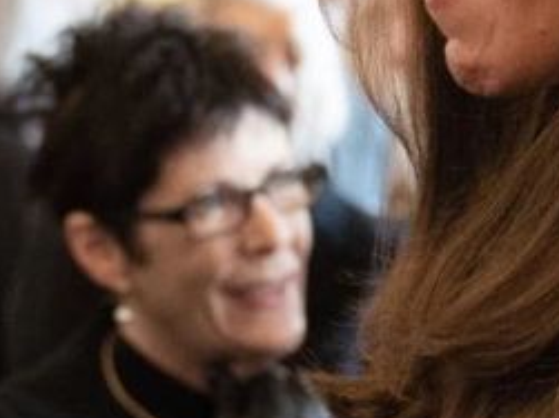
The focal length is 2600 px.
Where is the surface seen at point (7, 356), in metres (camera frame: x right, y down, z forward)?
(-0.46, 0.25, 4.34)

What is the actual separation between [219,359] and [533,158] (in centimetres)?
132

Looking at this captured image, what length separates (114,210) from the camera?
320 centimetres

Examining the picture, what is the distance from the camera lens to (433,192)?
2058mm

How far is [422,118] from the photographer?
208cm

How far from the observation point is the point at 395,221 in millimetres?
3442

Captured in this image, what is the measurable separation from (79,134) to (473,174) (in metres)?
1.29

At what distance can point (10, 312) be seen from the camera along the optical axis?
4112mm

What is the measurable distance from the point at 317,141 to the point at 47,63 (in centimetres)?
99

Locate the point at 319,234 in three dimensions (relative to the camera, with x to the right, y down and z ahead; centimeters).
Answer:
(5, 3, 354)

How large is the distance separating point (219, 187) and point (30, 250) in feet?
3.24

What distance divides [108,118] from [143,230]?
16cm

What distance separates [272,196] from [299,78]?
1188 millimetres

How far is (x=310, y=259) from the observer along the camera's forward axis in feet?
11.4

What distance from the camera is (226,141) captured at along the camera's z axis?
3203mm

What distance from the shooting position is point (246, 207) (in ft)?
10.4

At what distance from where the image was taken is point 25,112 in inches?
181

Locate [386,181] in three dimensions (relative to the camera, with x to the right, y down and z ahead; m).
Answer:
(0.20, -0.05, 4.94)
